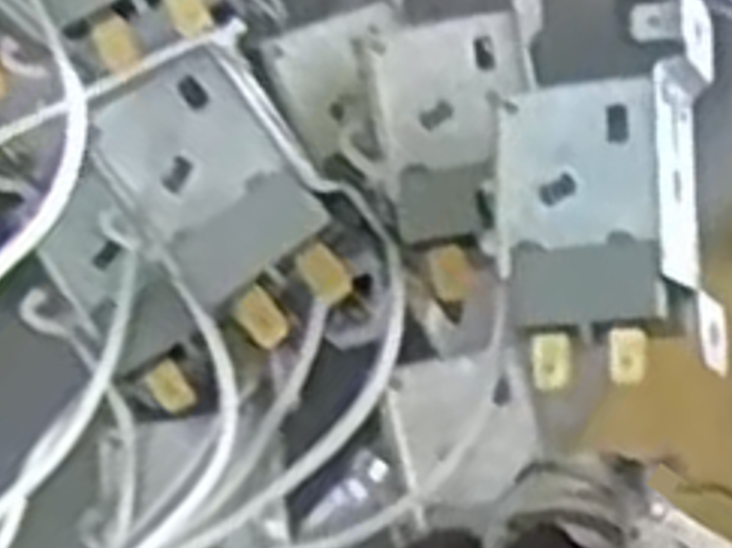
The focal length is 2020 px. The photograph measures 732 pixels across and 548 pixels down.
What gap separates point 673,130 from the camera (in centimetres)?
35.7

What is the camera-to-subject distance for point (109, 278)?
0.406 meters

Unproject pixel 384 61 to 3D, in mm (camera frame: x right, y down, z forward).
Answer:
(4, -40, 388)

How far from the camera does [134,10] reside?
360 millimetres

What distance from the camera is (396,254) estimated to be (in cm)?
39.0

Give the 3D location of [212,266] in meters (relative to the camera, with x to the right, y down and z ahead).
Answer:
(-0.028, -0.001, 0.380)

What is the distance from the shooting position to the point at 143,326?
40.4 cm

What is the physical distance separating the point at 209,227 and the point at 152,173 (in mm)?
15

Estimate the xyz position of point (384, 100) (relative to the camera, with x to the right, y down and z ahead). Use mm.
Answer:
(4, -33, 387)

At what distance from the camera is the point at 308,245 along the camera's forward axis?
0.376 meters

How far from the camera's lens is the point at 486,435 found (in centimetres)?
38.8

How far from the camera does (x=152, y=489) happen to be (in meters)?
0.403

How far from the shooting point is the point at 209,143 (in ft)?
1.248
